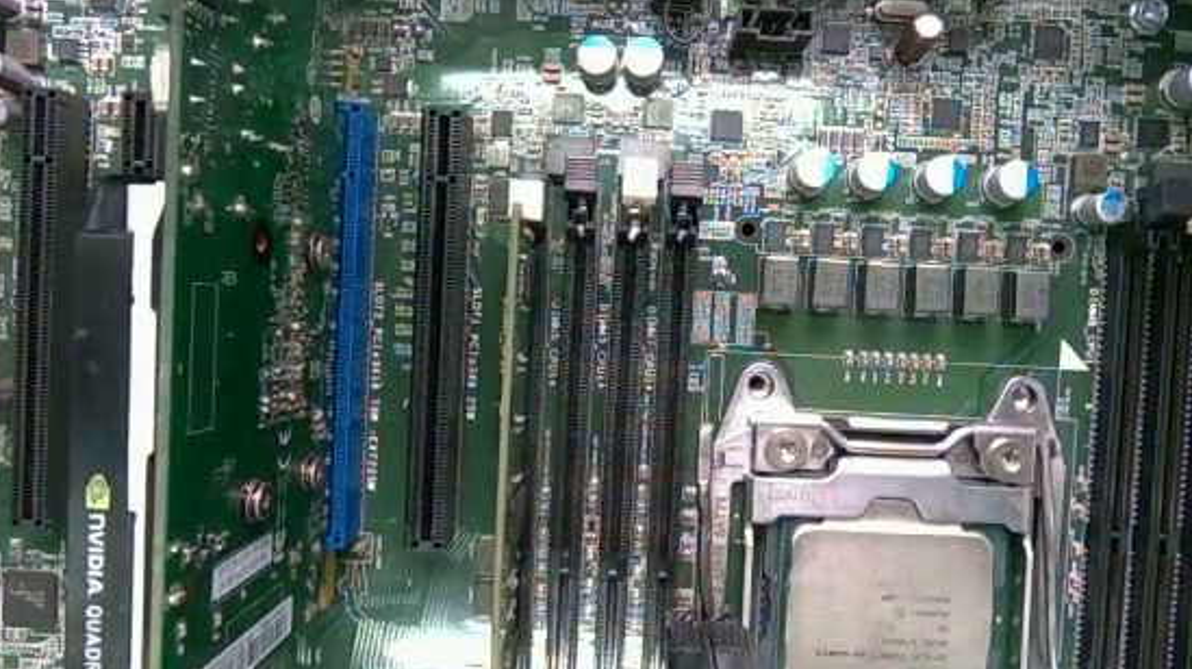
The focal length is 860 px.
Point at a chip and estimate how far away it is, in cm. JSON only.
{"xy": [27, 591], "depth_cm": 18.3}
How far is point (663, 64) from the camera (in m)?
0.178
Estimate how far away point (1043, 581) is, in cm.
18.2
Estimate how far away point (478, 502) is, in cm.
18.3
